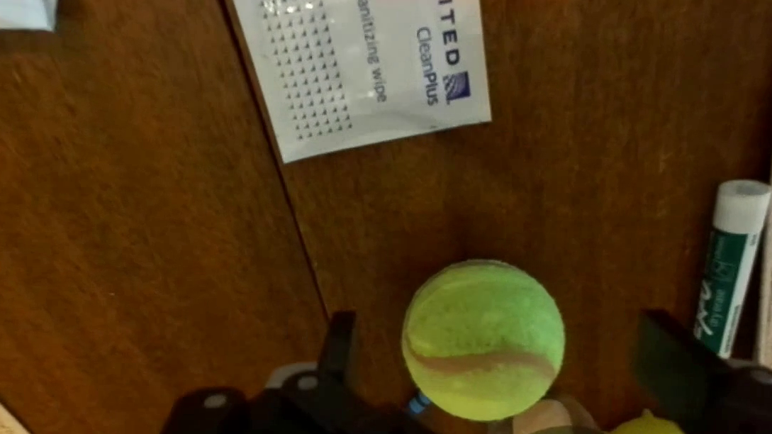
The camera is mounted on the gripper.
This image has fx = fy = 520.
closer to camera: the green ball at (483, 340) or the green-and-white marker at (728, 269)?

The green ball is in front.

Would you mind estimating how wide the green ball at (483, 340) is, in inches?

roughly 2.4 in

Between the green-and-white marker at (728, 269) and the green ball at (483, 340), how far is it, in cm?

About 11.9 cm, straight-line.

